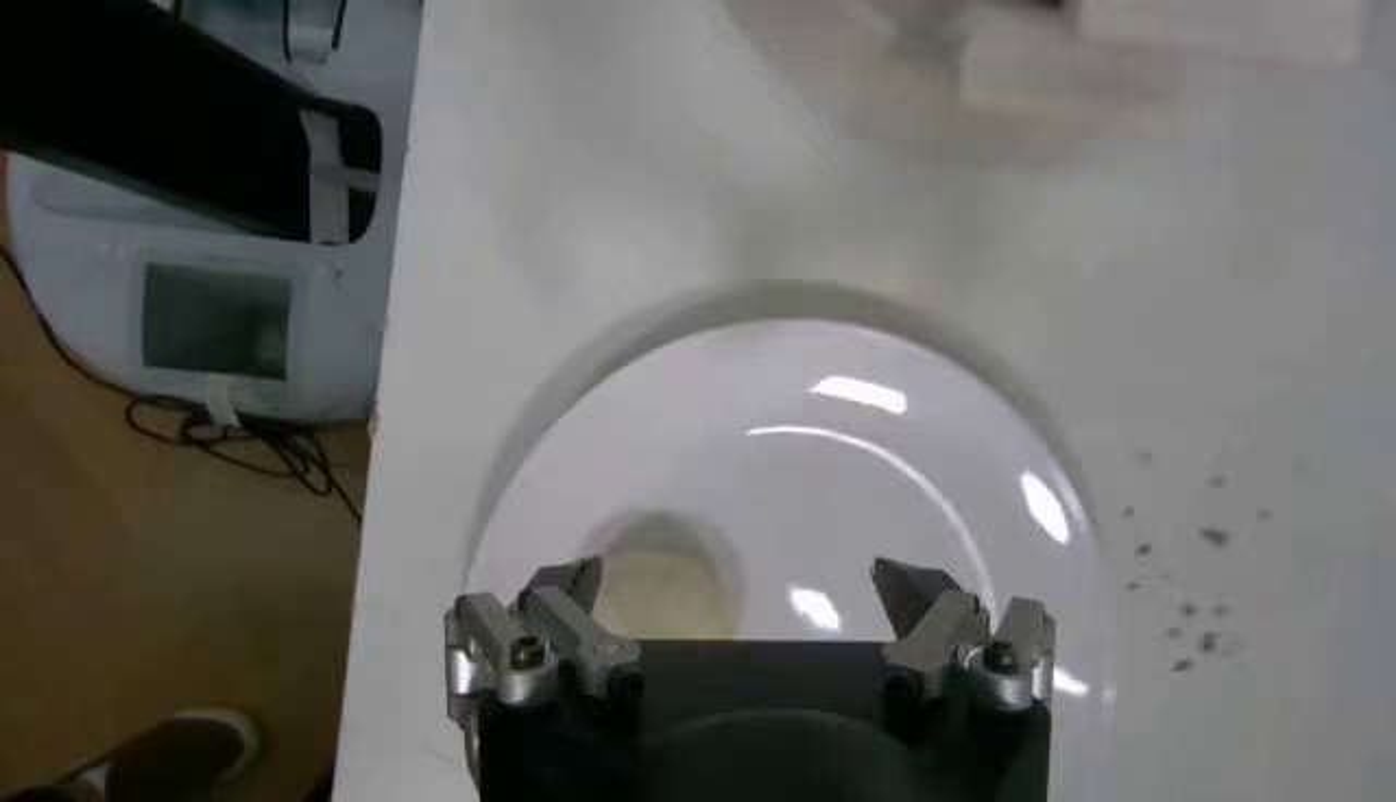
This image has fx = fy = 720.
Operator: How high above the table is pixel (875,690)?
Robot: Its height is 0.235 m.
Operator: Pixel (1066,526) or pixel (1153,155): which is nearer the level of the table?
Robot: Pixel (1153,155) is lower.
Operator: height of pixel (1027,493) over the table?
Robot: It's 0.019 m up.
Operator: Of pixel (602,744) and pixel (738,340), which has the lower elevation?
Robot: Pixel (738,340) is lower.
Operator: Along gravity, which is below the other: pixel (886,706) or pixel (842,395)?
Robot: It's pixel (842,395).
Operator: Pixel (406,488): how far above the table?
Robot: It's 0.000 m up.
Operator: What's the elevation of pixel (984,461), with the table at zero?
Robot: It's 0.017 m up.
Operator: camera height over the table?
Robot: The camera is at 0.360 m.
